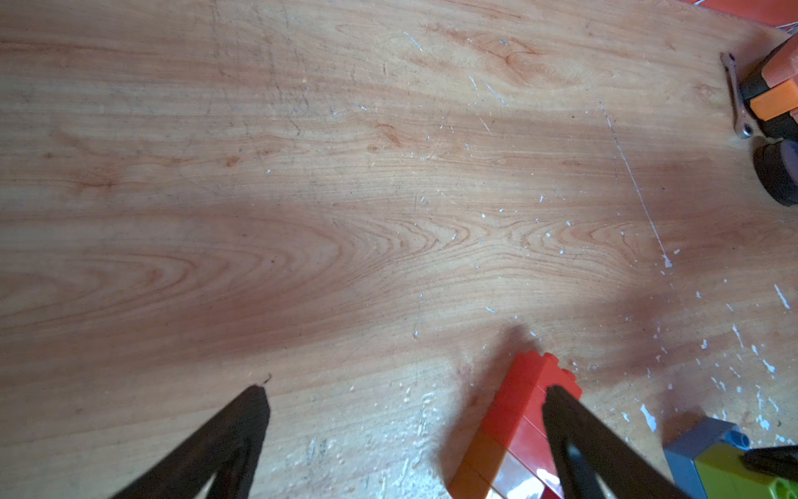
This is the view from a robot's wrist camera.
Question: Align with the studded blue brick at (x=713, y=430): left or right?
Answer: right

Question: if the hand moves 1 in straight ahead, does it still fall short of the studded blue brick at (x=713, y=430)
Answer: yes

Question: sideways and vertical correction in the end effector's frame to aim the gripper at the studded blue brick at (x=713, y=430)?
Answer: 9.9 in right, 5.6 in down

